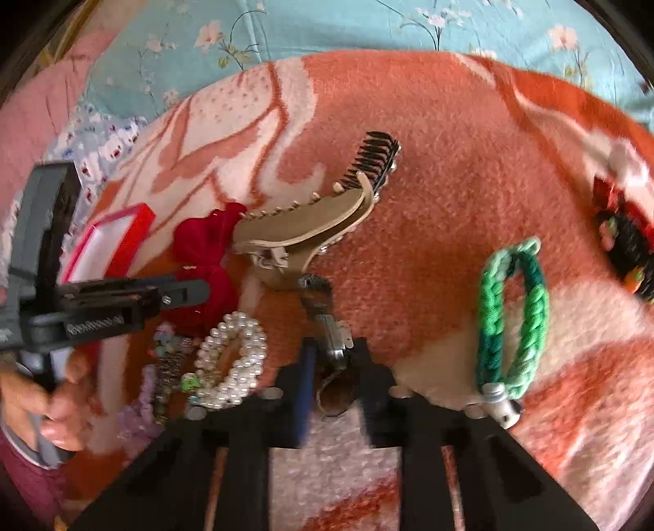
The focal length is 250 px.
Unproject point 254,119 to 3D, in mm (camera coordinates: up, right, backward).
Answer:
(221, -105, -282)

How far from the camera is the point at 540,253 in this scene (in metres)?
0.106

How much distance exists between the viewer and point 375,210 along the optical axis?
165mm

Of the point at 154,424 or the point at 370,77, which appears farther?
the point at 370,77

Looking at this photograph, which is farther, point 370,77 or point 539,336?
point 370,77

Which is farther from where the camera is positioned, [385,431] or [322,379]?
[322,379]

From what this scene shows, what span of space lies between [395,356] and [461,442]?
0.185 feet

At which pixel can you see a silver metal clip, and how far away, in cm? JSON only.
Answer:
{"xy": [327, 323], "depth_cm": 11.8}

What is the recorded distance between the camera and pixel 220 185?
25.1cm

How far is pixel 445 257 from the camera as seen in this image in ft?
0.424

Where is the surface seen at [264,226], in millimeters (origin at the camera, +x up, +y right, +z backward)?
(35, -43, -155)

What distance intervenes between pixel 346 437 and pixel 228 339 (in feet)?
0.311

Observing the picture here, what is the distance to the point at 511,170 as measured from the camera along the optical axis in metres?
0.136

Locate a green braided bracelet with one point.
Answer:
(511, 319)

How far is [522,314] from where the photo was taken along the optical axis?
98 mm

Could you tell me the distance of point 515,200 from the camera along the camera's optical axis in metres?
0.125

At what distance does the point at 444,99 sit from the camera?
0.198m

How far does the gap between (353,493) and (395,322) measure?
3.38 inches

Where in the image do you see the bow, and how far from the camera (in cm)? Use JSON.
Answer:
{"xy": [204, 241], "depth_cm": 20.0}

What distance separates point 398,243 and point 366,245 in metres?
0.020
